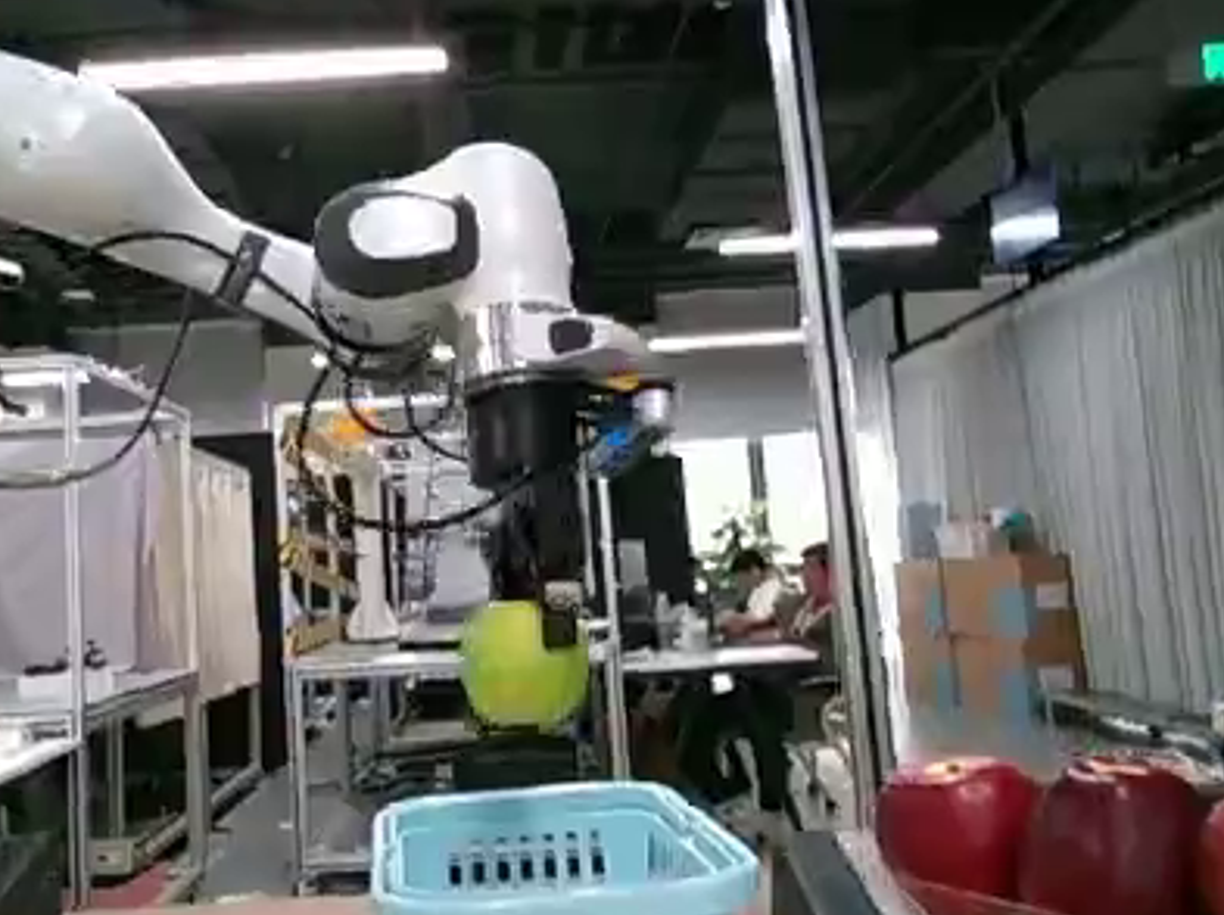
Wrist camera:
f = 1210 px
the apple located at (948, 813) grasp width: 2.6 inches
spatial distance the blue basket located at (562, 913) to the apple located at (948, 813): 8.5 inches
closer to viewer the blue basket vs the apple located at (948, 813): The apple
